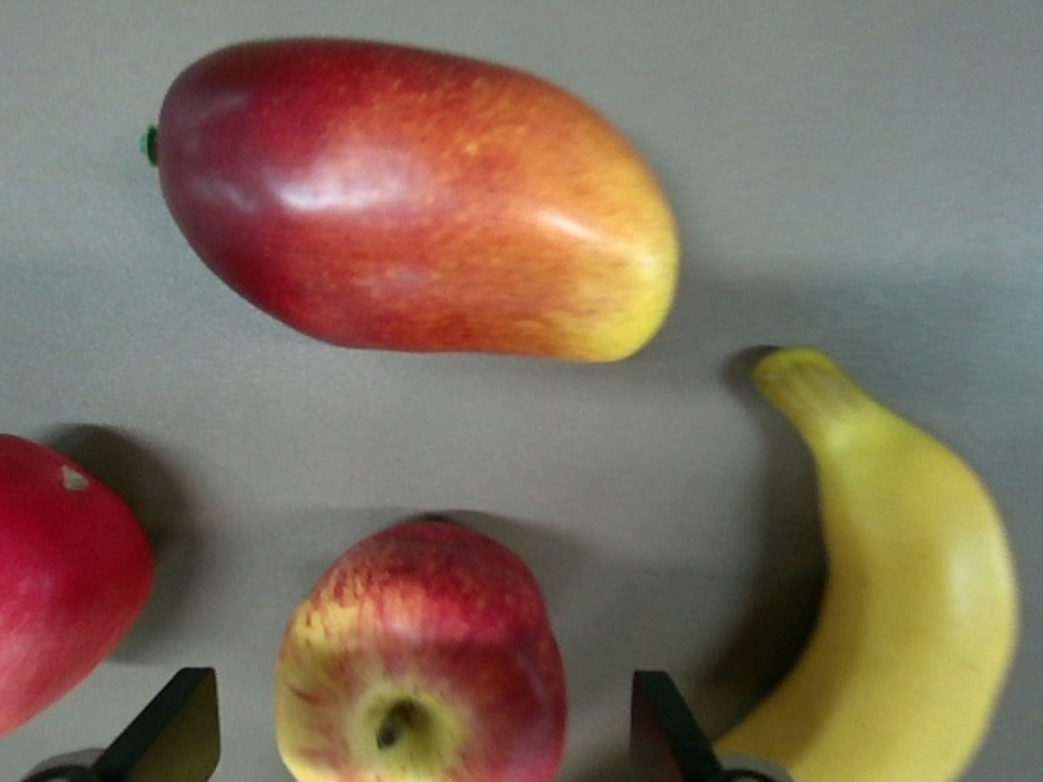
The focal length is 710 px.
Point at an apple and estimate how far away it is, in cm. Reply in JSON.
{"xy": [419, 703], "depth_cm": 15.4}
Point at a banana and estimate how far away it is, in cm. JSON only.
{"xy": [884, 706], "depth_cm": 17.1}
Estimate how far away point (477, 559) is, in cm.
17.4
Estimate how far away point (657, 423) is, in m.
0.197
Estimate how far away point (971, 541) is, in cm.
16.4
